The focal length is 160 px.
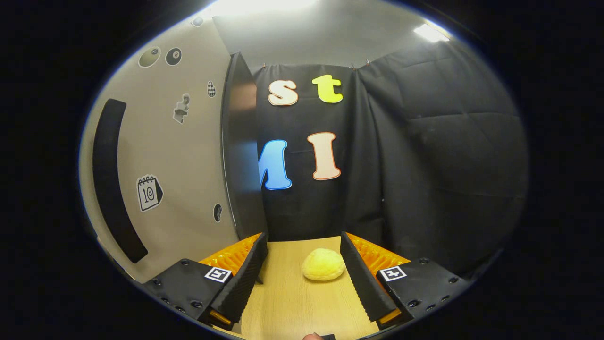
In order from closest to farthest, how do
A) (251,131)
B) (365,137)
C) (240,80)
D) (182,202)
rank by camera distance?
(182,202) → (240,80) → (251,131) → (365,137)

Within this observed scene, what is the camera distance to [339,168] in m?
0.858

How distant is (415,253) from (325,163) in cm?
84.8

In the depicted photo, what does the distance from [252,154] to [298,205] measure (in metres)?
0.440

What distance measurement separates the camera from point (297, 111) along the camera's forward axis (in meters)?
0.848

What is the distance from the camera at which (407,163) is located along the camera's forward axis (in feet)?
2.245

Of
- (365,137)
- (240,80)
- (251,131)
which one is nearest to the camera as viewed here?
(240,80)

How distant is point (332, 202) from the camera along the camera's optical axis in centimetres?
86.2

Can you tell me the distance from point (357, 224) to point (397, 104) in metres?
0.871

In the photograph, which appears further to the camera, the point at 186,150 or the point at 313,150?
the point at 313,150

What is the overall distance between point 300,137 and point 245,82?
1.569 ft

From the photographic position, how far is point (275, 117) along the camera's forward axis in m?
0.832

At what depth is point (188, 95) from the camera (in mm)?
167

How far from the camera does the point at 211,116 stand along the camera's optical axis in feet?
0.870

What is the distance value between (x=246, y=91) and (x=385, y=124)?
30.01 inches

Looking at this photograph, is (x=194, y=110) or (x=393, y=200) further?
(x=393, y=200)

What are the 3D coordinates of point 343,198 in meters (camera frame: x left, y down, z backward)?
(-0.239, 0.168, -0.864)

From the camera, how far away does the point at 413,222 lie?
645mm

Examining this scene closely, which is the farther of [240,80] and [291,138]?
[291,138]

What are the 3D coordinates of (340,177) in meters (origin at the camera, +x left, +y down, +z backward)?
(-0.217, 0.024, -0.859)

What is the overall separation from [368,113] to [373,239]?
36.10 inches

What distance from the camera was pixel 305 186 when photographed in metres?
0.842

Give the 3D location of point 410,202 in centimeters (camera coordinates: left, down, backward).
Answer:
(-59.5, 18.3, -67.3)
